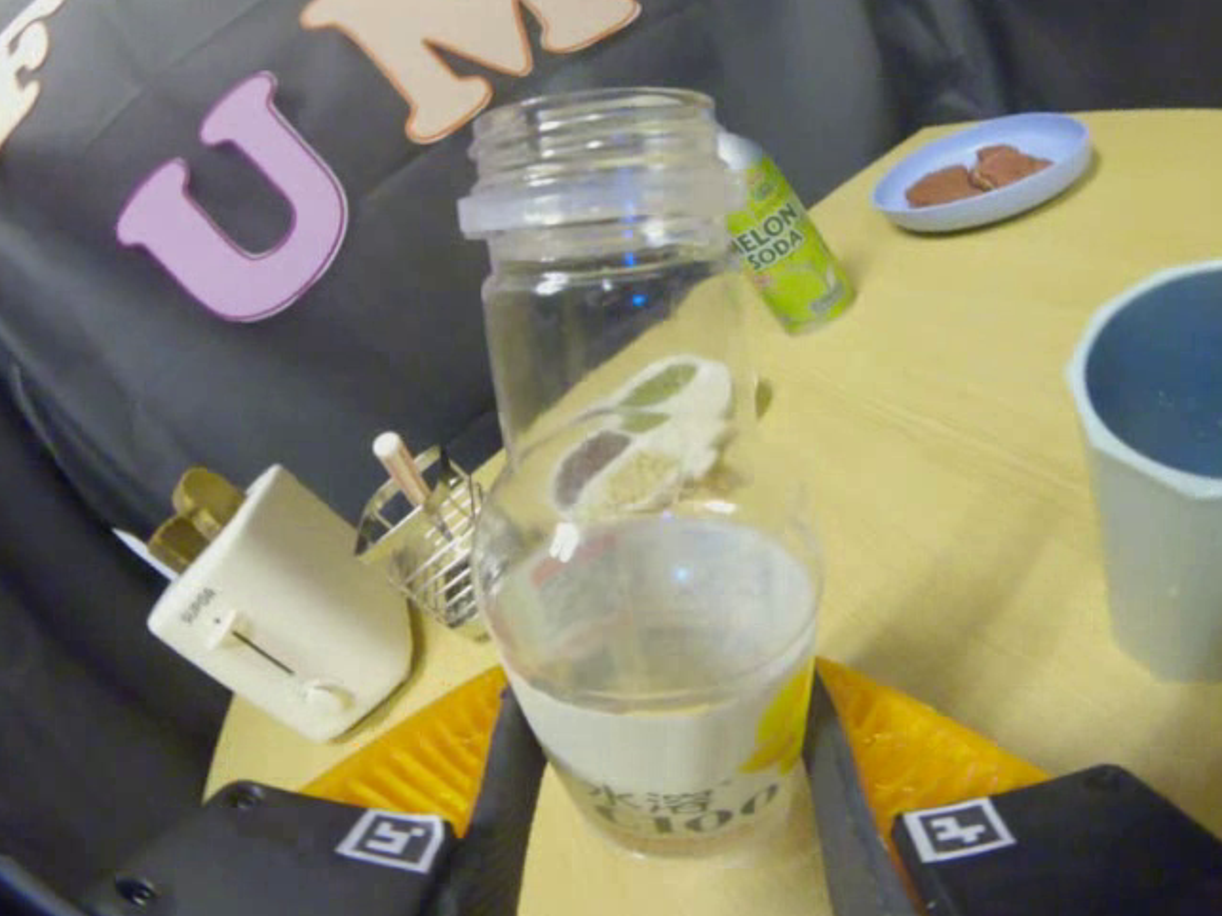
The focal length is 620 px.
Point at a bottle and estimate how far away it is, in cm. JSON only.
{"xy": [609, 190], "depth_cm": 7.8}
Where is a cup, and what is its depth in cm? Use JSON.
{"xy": [650, 565], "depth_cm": 8.9}
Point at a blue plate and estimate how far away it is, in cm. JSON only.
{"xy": [1048, 133], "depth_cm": 44.3}
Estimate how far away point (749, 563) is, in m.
0.092
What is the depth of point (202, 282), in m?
0.579
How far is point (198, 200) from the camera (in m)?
0.541
